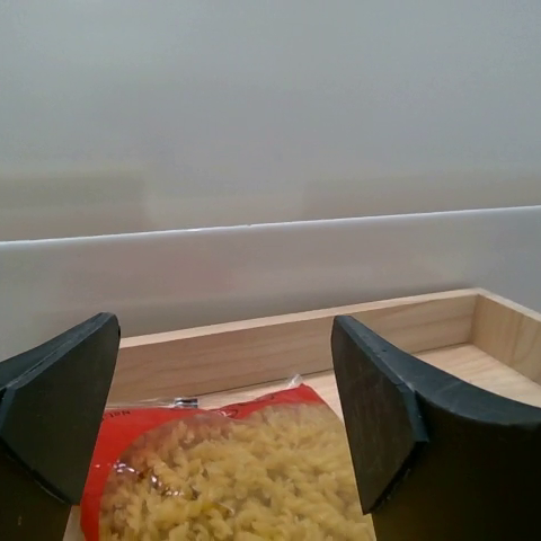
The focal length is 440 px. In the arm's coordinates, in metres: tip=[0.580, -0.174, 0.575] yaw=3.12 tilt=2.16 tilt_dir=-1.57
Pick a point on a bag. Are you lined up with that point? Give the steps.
Bag: pixel (224, 479)
Going straight down, the gripper lands at: (220, 520)
Offset right in the picture ≈ 0.002 m
Offset up in the picture ≈ 0.020 m
Picture right, in the arm's axes = (cos(yaw), sin(yaw)) = (cos(3.12), sin(3.12)) = (-1.000, 0.022)
Picture up, in the arm's axes = (-sin(yaw), cos(yaw)) = (-0.022, -1.000)
Move = offset right × picture right + offset up × picture up = 0.002 × (-1.000, 0.022) + 0.020 × (-0.022, -1.000) = (-0.002, -0.020) m
Goal = tip + move = (0.580, -0.174) + (-0.002, -0.020) = (0.578, -0.194) m
Length of the move = √((-0.002)² + (-0.020)²) = 0.02010 m
Lined up (within 0.02 m)? 0.02010 ≥ 0.02, so no
